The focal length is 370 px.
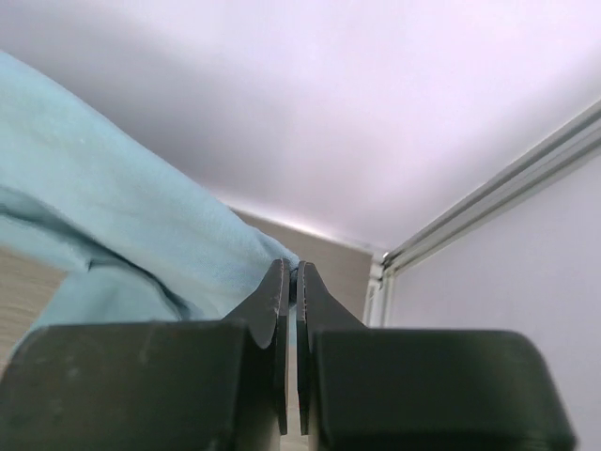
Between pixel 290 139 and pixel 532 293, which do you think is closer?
pixel 532 293

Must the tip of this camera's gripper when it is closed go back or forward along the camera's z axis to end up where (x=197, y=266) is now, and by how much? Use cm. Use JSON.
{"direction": "forward", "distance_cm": 3.1}

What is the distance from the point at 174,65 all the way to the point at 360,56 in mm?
199

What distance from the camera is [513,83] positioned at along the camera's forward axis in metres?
0.324

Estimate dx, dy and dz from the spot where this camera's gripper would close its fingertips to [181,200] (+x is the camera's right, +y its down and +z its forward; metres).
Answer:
(-0.056, -0.030, 0.029)

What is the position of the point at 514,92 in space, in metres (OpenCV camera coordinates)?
(0.194, -0.121, 0.332)

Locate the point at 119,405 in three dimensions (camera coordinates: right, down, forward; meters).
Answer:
(-0.015, 0.015, 0.031)

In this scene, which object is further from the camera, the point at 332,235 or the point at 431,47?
the point at 332,235

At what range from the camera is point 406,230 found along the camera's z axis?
0.589 meters

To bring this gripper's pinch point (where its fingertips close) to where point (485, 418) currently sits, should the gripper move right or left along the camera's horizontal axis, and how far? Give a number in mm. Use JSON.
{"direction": "right", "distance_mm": 18}

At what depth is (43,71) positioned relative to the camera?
44.0 cm

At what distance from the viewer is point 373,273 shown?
635 mm

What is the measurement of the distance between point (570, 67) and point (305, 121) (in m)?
0.249

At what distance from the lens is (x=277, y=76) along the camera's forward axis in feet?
1.231

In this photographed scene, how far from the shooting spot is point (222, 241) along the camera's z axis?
0.176m

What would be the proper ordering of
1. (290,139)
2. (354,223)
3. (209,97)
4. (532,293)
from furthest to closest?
(354,223)
(290,139)
(209,97)
(532,293)

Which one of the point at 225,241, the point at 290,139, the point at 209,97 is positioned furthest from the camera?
the point at 290,139

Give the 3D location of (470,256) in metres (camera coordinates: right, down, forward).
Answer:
(0.215, 0.040, 0.466)

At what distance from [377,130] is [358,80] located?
0.227 ft

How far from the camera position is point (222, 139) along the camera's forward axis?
1.586 ft

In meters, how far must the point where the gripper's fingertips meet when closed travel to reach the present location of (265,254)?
0.025

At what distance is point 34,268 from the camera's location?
495 mm

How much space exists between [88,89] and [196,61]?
0.171m

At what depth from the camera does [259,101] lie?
41.0 centimetres

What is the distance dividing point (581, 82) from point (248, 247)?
1.066 ft

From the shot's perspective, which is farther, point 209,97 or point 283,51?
point 209,97
